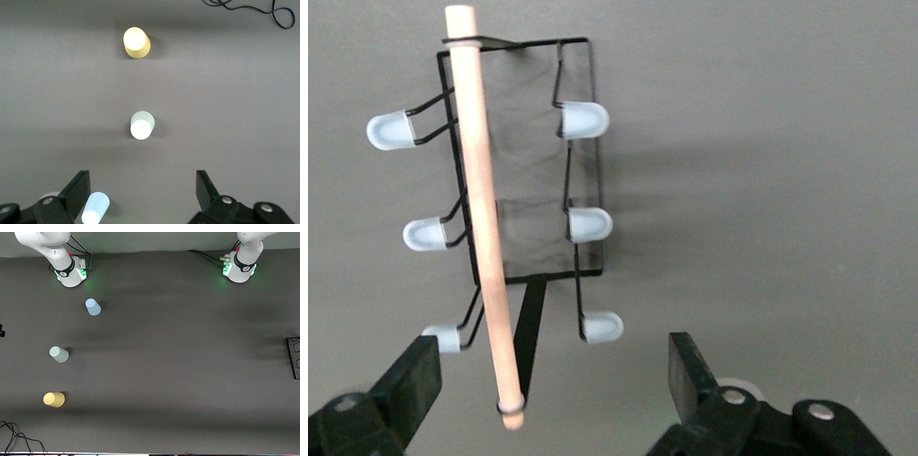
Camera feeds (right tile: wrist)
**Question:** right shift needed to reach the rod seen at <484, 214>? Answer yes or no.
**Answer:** No.

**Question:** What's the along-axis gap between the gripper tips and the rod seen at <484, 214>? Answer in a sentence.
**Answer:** Along the gripper's pointing direction, the rod seen at <484, 214> lies ahead of the fingertips by 2.3 in.

